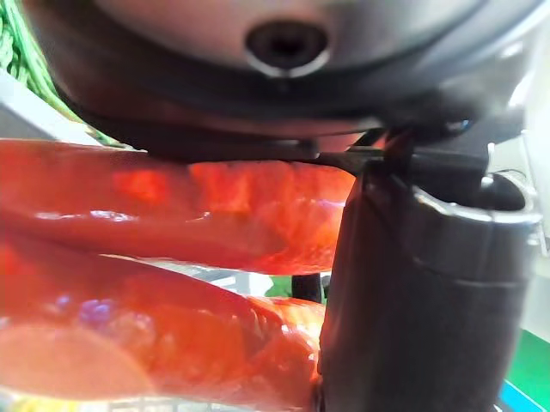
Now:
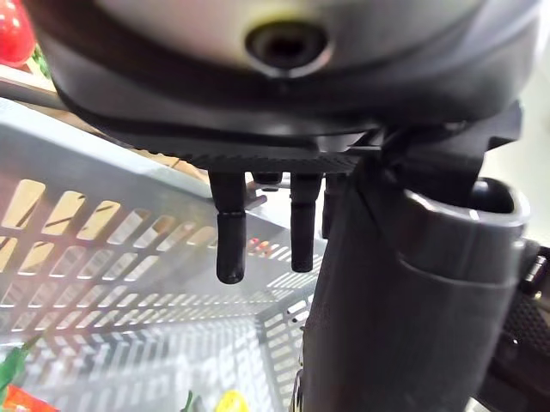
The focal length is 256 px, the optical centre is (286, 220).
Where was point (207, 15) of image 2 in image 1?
moved
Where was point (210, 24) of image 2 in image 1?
moved
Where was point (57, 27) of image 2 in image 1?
on the gripper
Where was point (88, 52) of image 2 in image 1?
on the gripper
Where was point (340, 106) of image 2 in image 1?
on the gripper
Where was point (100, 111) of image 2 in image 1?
on the gripper
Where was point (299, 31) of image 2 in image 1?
on the gripper
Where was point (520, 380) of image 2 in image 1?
out of view
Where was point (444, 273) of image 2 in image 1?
on the gripper
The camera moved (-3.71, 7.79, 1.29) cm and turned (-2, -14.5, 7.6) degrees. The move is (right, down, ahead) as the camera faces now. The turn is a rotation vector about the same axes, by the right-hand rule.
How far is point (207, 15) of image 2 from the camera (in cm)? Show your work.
Match in image 1: it moved, so can't triangulate
Depth ≈ 3.8 cm
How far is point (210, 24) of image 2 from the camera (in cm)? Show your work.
Match in image 1: it moved, so can't triangulate
Depth ≈ 3.8 cm
